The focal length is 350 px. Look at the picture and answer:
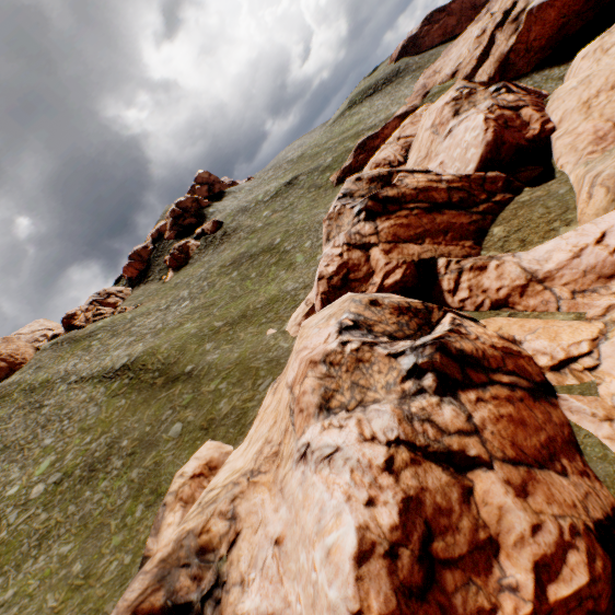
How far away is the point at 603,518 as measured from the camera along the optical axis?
31.3 ft

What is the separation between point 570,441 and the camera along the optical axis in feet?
39.3

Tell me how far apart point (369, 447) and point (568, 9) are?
5096cm

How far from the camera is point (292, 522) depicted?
11958 mm

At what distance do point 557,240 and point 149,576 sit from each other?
981 inches

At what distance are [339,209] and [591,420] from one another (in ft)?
68.1

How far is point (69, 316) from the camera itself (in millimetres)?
62145

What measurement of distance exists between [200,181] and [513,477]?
8210 cm

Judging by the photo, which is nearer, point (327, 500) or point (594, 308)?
point (327, 500)

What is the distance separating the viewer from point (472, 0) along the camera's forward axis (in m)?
72.0

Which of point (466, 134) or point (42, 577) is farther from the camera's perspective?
point (466, 134)

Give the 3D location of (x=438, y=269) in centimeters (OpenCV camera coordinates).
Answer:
(821, -237, 2158)

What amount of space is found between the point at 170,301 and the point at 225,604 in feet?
145

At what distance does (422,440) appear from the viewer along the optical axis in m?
10.5

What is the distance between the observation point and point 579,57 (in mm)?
30027

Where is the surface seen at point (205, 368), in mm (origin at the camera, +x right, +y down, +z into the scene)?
(-8869, 5287, 30931)

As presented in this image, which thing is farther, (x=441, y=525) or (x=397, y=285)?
(x=397, y=285)

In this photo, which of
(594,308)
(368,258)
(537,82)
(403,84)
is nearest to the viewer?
(594,308)

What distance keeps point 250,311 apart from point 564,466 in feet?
92.8

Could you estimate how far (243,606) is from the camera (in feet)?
39.8

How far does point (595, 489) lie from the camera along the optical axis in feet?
34.4

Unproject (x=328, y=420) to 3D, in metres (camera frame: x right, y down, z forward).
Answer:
(0.79, 4.11, 12.69)

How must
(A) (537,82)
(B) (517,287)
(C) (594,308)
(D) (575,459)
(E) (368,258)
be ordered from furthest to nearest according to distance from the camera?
(A) (537,82), (E) (368,258), (B) (517,287), (C) (594,308), (D) (575,459)
